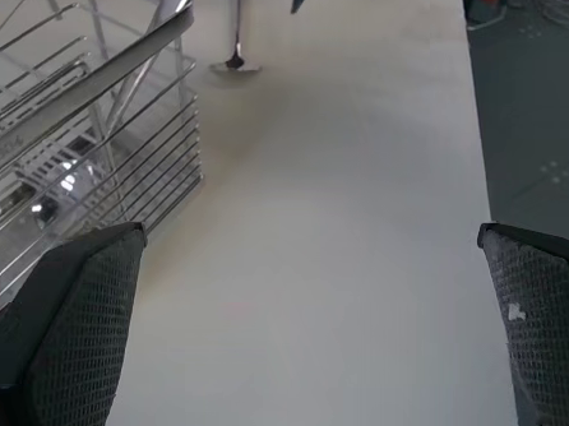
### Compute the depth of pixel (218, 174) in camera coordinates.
32.5 cm

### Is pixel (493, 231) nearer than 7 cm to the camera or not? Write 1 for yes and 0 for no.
0

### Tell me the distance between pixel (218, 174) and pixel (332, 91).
12.0 cm

